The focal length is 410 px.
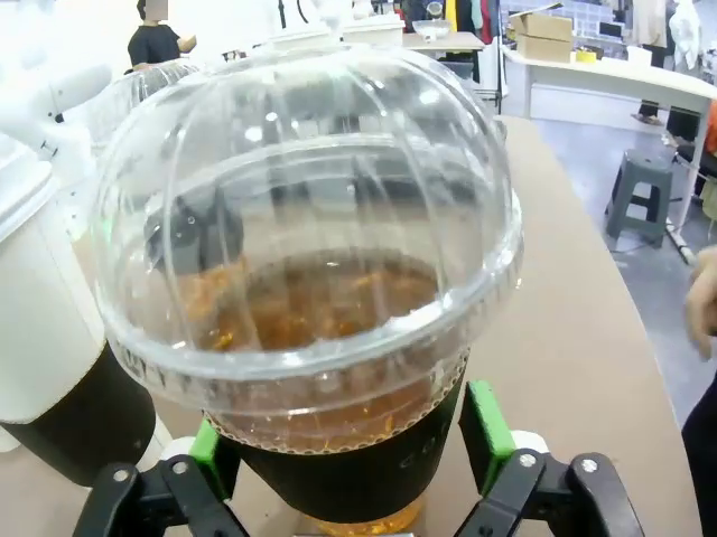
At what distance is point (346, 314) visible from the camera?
7.3 centimetres

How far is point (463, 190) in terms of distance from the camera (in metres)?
0.074

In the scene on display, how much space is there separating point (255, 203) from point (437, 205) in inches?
1.31

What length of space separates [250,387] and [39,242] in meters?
0.100

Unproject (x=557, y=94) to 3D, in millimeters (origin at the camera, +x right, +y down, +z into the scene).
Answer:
(2013, -1891, 3512)

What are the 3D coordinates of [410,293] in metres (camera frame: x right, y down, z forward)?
(0.009, 0.003, 0.073)

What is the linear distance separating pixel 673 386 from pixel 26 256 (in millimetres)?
1600

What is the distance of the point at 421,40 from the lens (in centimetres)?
221.8

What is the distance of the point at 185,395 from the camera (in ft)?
0.222

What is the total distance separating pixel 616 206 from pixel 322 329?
2202 mm

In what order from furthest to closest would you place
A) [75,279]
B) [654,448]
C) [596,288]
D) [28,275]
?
[596,288] > [654,448] > [75,279] > [28,275]

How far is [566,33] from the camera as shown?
47.13 inches

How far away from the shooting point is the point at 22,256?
0.096 metres

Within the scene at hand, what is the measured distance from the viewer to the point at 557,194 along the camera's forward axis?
387 millimetres

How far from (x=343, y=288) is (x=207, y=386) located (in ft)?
0.098

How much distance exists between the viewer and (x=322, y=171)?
71 millimetres

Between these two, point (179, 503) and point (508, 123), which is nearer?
point (179, 503)

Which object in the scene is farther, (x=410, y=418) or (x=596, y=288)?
(x=596, y=288)

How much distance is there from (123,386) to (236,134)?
0.440 ft

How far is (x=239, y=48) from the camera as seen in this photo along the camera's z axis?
2.027 meters

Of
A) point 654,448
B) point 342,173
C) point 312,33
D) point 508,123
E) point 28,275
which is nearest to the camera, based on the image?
point 342,173

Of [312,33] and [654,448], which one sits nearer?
[654,448]

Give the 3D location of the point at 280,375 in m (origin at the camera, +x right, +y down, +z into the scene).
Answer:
(-0.013, 0.016, 0.066)
